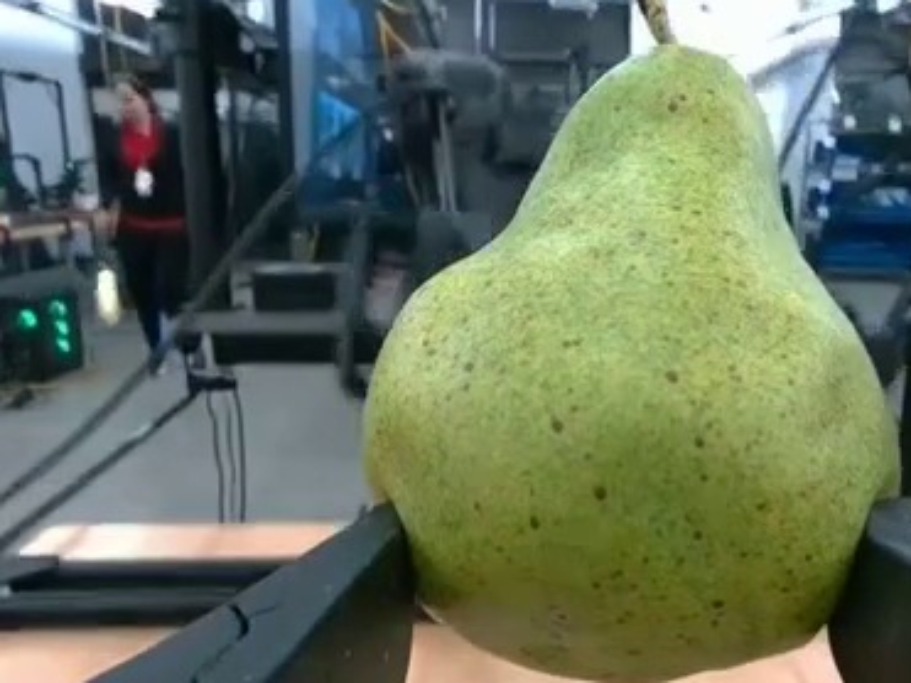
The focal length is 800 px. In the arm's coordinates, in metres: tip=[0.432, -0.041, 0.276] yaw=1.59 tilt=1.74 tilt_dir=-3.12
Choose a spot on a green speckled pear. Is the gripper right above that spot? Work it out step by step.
Green speckled pear: pixel (629, 355)
Going straight down, the gripper lands at: (610, 524)
Error right in the image ~ 0.001 m
Error up in the image ~ -0.017 m, after correcting for the viewing angle (in raw pixels, the point is above the landing spot)
Image right, in the arm's axes = (cos(yaw), sin(yaw)) = (cos(1.59), sin(1.59)) = (-0.019, 1.000)
Image up, in the arm's axes = (-sin(yaw), cos(yaw)) = (-1.000, -0.019)
Move = error right * image right + error up * image up = 0.001 * (-0.019, 1.000) + (-0.017) * (-1.000, -0.019) = (0.017, 0.001) m
Target = tip + move = (0.432, -0.041) + (0.017, 0.001) = (0.449, -0.040) m
Distance to move = sqrt(0.017**2 + 0.001**2) = 0.017 m
Lined up (within 0.02 m)? 0.017 < 0.02, so yes
